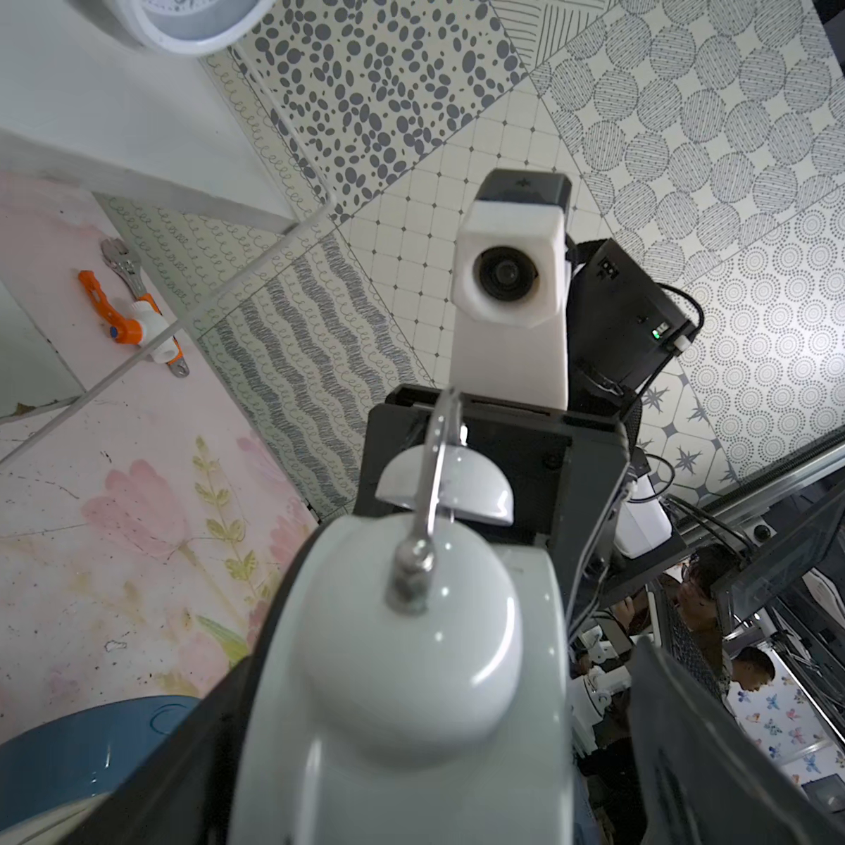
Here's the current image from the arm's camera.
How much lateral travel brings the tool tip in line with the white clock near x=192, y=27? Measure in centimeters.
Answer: It comes to 10.0 cm left.
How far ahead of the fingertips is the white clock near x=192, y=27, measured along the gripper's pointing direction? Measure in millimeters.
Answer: Approximately 163 mm.
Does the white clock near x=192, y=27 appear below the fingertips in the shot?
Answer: No.
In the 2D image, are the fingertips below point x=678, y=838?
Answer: No.
